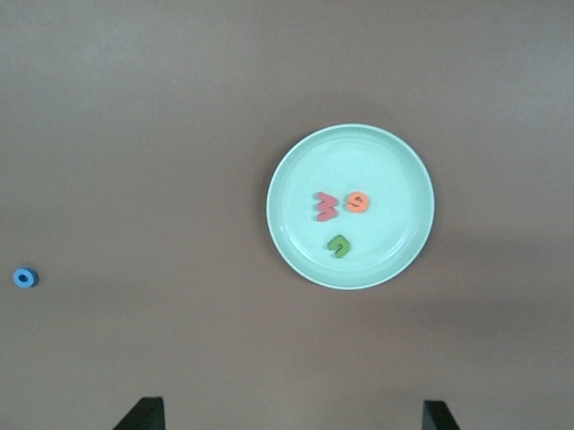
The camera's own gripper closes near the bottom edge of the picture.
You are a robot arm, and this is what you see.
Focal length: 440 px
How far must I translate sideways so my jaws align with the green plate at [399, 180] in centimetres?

10.2 centimeters right or so.

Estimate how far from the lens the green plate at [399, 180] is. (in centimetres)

Estimated at 52.9 centimeters.

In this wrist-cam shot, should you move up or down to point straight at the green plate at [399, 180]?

Direction: up.

